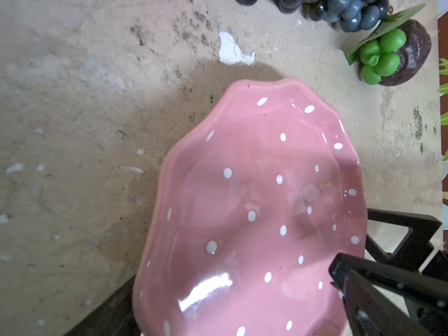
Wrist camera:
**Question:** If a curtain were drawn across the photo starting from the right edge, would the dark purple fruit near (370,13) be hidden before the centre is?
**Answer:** yes

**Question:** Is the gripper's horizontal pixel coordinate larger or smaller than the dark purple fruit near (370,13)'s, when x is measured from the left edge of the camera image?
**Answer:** smaller

